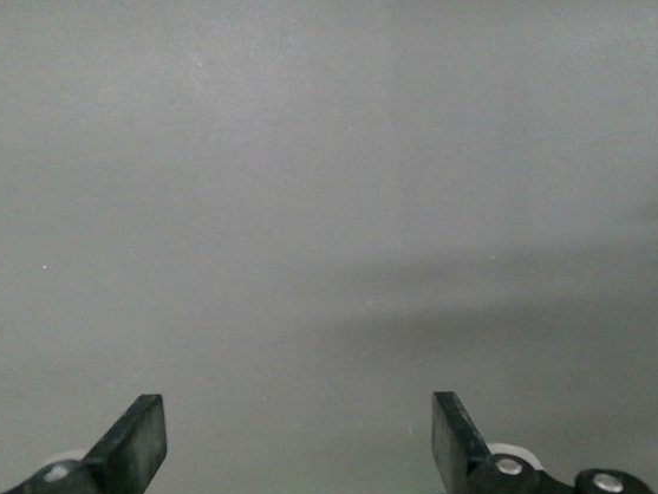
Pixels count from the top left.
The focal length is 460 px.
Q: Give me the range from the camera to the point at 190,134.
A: 0.512 m
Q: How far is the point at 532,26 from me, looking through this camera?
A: 0.492 m
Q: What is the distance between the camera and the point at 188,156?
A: 0.517 m
